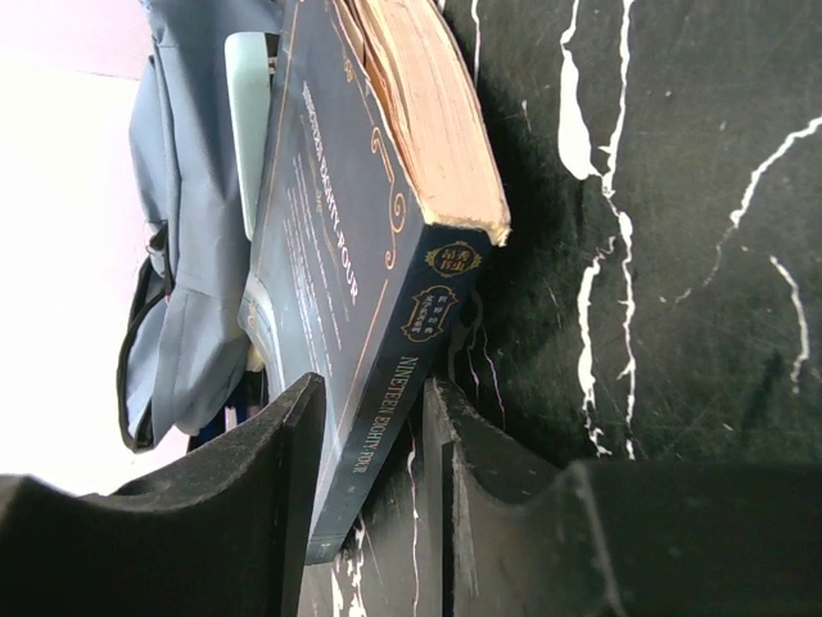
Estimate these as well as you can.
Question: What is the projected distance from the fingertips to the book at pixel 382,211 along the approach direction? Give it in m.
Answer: About 0.017 m.

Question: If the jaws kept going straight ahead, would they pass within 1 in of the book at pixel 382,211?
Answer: Nope.

